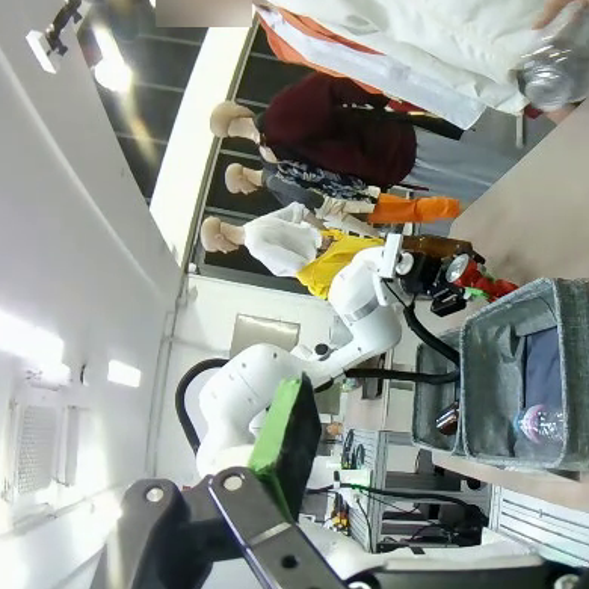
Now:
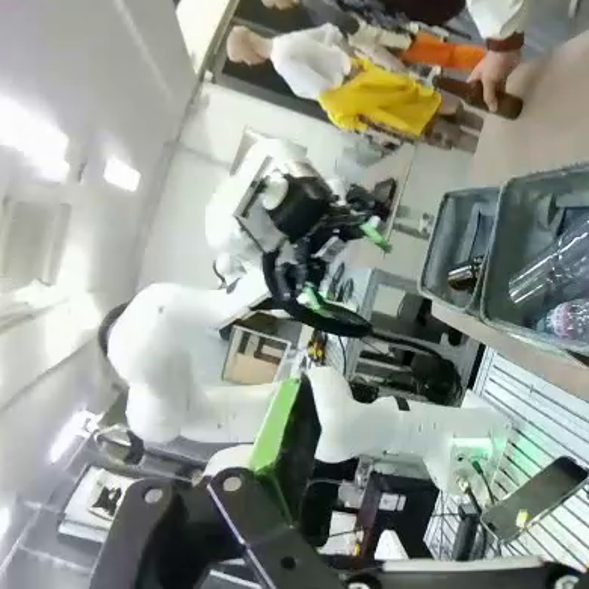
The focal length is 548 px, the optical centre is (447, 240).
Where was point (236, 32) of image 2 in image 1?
[207, 224]
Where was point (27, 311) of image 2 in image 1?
[49, 511]
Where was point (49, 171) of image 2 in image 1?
[49, 374]
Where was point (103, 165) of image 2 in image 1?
[104, 365]
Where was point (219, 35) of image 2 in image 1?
[196, 225]
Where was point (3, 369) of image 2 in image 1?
[32, 568]
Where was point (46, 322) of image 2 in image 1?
[69, 521]
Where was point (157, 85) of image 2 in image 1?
[143, 282]
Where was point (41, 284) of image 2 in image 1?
[59, 484]
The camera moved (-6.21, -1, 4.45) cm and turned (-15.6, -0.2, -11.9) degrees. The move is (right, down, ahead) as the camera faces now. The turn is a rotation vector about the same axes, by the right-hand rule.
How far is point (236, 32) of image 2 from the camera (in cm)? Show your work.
Same point in image 1: (207, 224)
Lens distortion: too large to triangulate
Depth by eye ≈ 228.1 cm
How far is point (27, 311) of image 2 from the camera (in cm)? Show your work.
Same point in image 1: (49, 511)
Lens distortion: too large to triangulate
Depth by eye ≈ 252.0 cm
